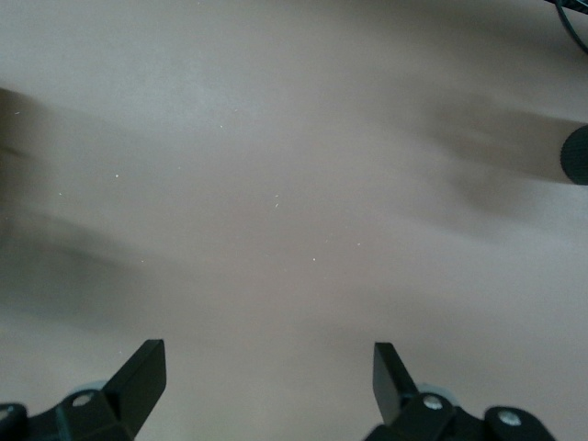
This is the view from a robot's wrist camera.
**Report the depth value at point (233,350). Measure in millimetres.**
611 millimetres from the camera.

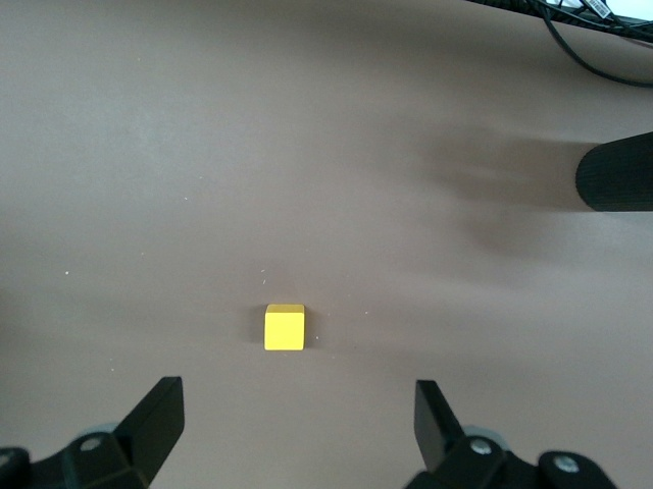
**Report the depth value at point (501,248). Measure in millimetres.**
553 millimetres from the camera.

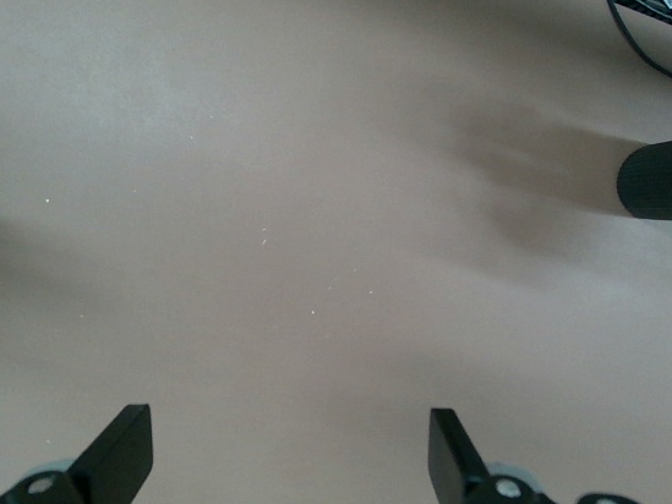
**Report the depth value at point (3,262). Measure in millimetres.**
569 millimetres from the camera.

